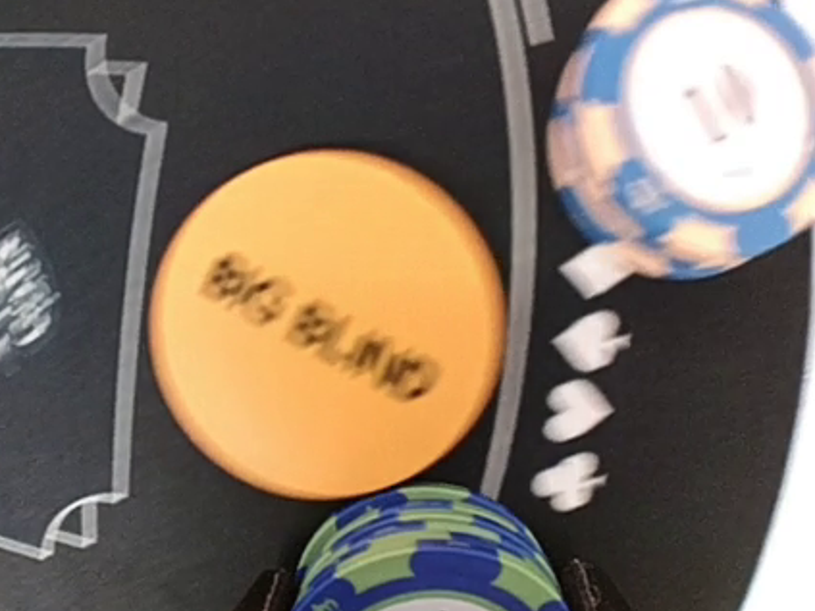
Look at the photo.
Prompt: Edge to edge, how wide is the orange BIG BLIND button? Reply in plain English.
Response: The true width of the orange BIG BLIND button is 2.0 inches.

